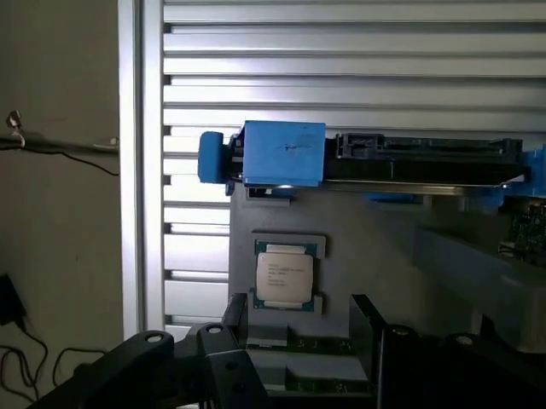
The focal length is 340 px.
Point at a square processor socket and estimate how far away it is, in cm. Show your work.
Position in the image: (283, 273)
Endpoints: (256, 280), (312, 280)
Size in the image = 312 − 256 = 56 px
Physical size ≈ 4.2 cm
Distance from the camera = focal length × physical size ÷ size in the image = 340 × 4.2 ÷ 56 = 25.5 cm
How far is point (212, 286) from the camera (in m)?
0.28
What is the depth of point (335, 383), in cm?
26.6
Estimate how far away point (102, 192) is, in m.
1.12
